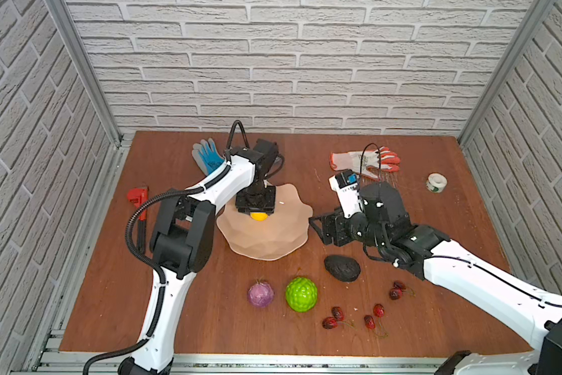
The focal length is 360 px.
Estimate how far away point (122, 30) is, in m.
0.99
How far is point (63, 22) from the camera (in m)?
0.93
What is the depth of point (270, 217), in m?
1.01
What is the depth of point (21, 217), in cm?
79.9
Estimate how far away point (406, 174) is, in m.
1.16
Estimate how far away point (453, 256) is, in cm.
55.8
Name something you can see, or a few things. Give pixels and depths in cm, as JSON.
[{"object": "green bumpy fake fruit", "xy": [301, 293], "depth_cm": 83.2}, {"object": "fake cherry pair", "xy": [398, 287], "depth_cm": 89.6}, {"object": "white tape roll", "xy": [435, 181], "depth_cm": 110.1}]
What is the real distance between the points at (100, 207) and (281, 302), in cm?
60.7
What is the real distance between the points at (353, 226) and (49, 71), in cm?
82.1
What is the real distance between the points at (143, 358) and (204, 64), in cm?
77.6
